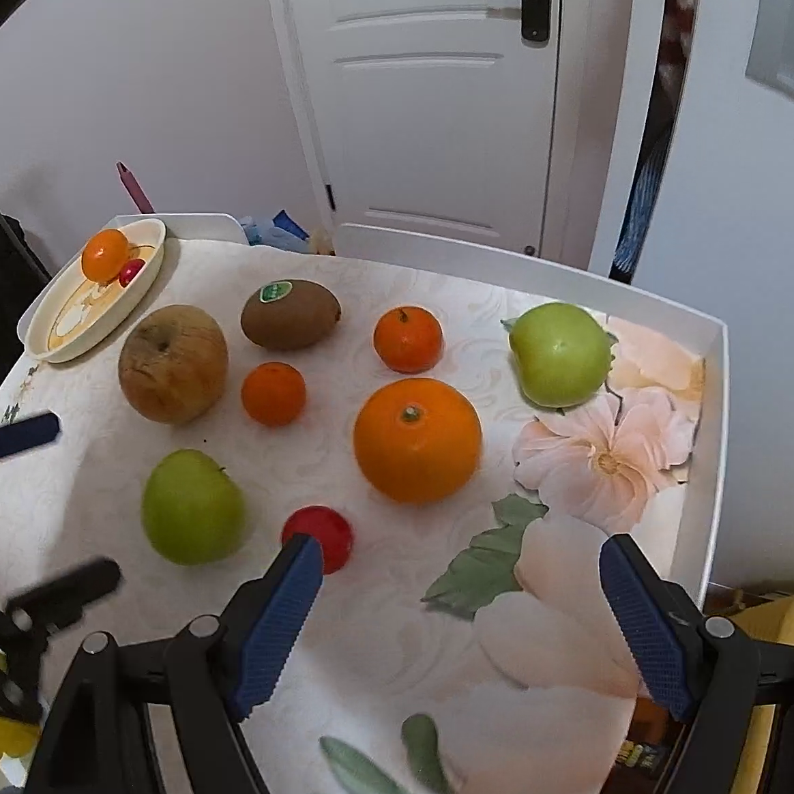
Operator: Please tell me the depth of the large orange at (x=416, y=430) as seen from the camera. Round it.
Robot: 0.17 m
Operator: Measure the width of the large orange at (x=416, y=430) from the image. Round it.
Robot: 0.06 m
